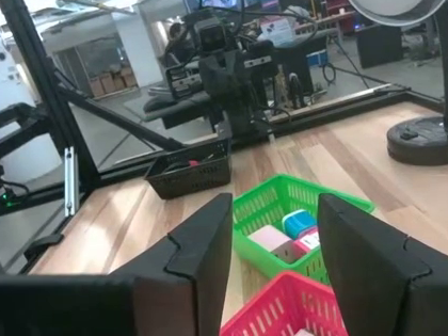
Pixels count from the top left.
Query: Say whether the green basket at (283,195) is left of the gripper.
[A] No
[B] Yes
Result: [A]
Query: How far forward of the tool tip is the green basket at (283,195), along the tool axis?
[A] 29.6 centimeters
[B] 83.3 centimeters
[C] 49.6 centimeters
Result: [A]
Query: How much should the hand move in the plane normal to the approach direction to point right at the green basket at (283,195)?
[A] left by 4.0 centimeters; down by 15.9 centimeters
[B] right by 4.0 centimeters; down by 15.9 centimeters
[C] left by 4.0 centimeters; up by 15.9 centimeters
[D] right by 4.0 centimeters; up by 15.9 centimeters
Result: [B]
